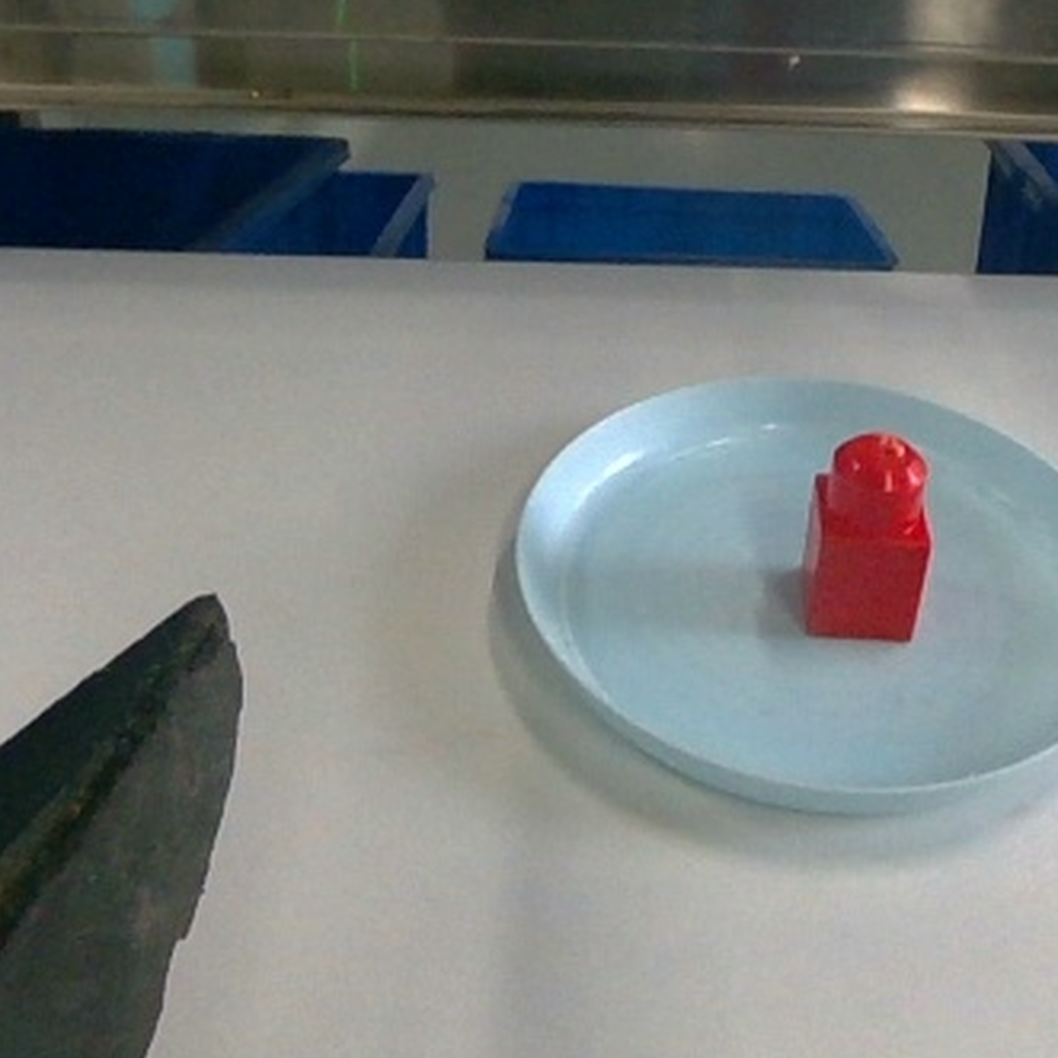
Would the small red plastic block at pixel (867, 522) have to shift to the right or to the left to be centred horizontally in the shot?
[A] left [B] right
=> [A]
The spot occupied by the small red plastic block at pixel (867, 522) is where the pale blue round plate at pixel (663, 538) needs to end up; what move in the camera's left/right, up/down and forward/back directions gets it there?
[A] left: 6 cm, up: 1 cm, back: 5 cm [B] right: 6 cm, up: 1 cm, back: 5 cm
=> [B]
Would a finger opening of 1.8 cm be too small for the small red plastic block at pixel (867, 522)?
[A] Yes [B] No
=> [A]
